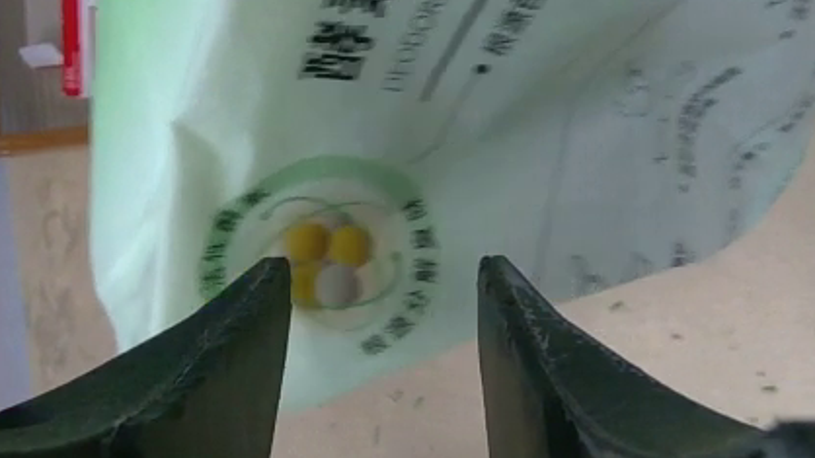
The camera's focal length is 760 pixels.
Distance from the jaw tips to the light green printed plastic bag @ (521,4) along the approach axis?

around 0.027 m

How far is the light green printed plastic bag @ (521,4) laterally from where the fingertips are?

right: 0.025 m

